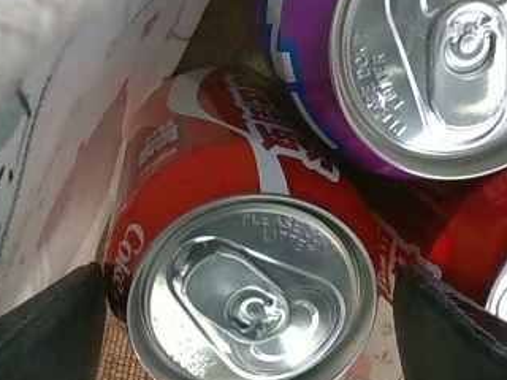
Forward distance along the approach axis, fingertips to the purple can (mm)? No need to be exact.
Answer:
About 18 mm
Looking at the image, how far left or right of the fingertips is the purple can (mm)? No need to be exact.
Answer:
34 mm to the right
